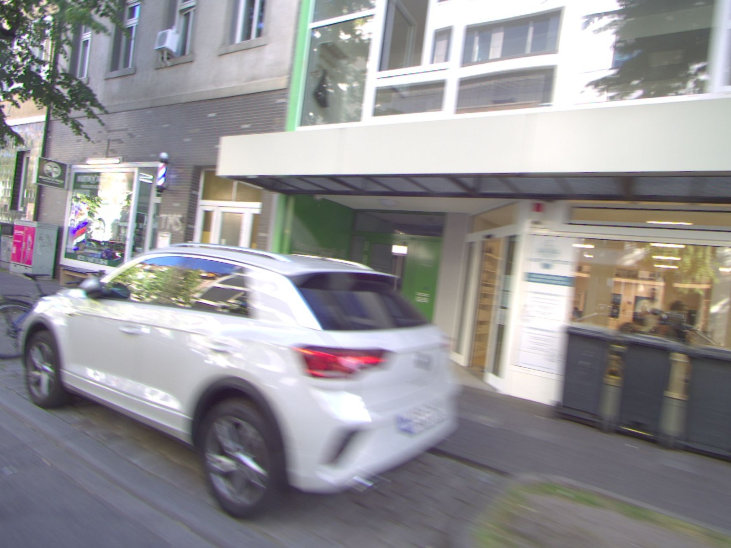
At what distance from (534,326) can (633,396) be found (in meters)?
1.51

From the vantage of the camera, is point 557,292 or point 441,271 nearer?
point 557,292

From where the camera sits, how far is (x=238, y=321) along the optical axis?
2846mm

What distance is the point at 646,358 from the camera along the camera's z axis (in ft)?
14.8

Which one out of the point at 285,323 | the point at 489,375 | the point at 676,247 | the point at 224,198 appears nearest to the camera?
the point at 285,323

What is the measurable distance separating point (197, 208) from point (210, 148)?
1311 millimetres

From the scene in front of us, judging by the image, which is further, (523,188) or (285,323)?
(523,188)

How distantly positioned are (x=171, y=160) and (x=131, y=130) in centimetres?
197

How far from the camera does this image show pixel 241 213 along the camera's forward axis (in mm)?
9536

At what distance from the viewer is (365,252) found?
957 centimetres

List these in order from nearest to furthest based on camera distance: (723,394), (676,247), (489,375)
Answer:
(723,394), (676,247), (489,375)

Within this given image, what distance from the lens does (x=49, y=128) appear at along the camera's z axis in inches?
560

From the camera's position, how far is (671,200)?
188 inches

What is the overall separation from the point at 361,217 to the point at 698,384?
23.5ft

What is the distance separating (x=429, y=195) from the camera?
6541mm

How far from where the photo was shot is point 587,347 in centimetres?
479

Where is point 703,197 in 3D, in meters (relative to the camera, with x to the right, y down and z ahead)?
(3.61, -0.79, 4.62)

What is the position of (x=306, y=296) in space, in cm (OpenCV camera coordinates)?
(-35, 13, 276)

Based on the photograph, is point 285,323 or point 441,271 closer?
point 285,323

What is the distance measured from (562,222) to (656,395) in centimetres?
225

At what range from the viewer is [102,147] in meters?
12.4

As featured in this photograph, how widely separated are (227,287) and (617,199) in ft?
14.6

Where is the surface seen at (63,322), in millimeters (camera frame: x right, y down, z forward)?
(-2513, 390, 3929)
